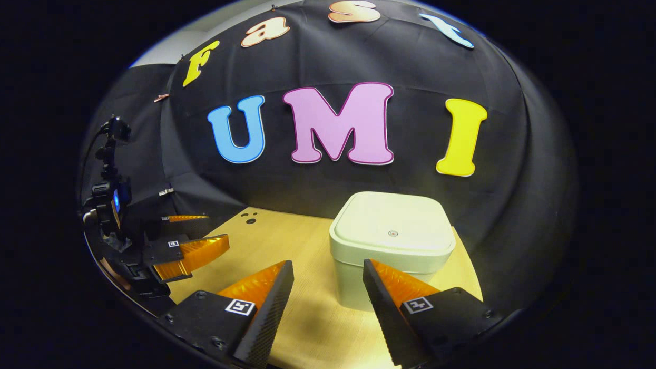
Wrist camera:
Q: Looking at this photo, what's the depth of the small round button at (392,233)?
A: 8.6 inches
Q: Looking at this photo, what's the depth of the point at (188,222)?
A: 7.8 inches
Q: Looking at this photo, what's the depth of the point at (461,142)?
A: 15.3 inches
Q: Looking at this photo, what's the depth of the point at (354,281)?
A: 9.2 inches
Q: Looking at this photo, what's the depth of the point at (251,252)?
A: 21.2 inches
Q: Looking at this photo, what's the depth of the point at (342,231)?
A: 9.3 inches
